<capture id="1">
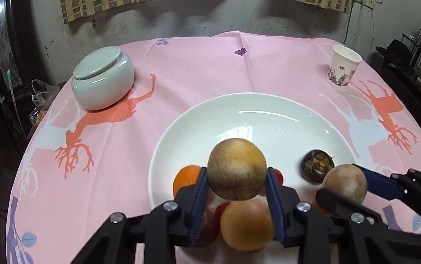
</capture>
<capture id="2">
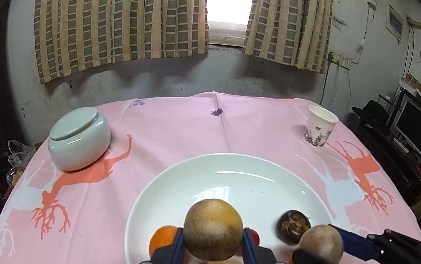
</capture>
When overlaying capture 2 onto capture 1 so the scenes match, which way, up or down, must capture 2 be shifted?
Up.
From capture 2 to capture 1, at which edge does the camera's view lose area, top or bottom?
Top.
